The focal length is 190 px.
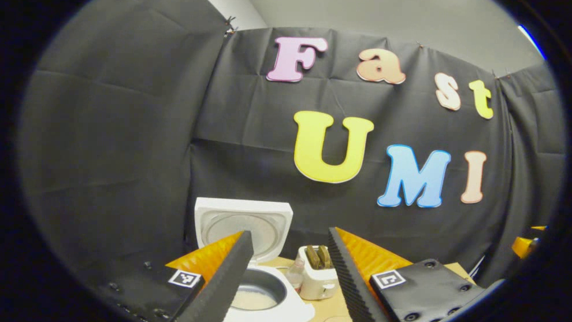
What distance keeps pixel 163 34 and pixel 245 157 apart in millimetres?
834

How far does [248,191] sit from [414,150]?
2.782 feet

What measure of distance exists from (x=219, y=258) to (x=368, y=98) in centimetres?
92.2

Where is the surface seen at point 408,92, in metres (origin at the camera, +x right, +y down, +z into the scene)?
(0.635, -0.391, 0.737)

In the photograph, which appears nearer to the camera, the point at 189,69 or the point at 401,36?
the point at 189,69

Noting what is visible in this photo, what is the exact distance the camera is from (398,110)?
754 mm

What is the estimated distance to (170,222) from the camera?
2.640 feet

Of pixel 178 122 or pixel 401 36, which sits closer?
pixel 178 122

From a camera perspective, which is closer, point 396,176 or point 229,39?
point 396,176

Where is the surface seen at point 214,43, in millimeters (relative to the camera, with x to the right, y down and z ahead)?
(-477, -848, 894)

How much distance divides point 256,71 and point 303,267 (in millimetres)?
1091

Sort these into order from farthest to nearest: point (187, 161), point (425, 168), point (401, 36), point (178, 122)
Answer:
point (401, 36)
point (187, 161)
point (178, 122)
point (425, 168)

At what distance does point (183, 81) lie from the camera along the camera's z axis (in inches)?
30.39

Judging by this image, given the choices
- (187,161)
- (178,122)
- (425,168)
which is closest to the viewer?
(425,168)

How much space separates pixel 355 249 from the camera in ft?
0.368

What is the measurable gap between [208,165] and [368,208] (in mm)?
847

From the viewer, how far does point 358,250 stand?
111mm

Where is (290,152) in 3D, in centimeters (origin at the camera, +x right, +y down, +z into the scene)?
(2.3, -4.2, 85.9)

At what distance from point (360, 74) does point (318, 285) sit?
3.489 feet

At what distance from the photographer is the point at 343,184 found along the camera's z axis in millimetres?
807

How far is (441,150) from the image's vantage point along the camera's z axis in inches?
27.15

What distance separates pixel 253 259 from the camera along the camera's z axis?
1.772ft

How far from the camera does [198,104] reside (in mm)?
931
